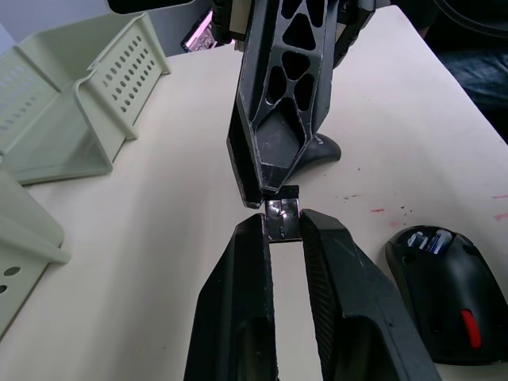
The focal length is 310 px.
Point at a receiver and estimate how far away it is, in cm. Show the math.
Location: (283, 216)
Edges: (281, 189), (284, 241)
Apparent size = sqrt((284 - 281)^2 + (241 - 189)^2) = 52 px
True size: about 1.6 cm
Distance = focal length * true size / apparent size = 310 * 1.6 / 52 = 9.5 cm
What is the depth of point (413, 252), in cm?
22.4
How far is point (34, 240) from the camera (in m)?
0.296
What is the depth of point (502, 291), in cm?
21.2
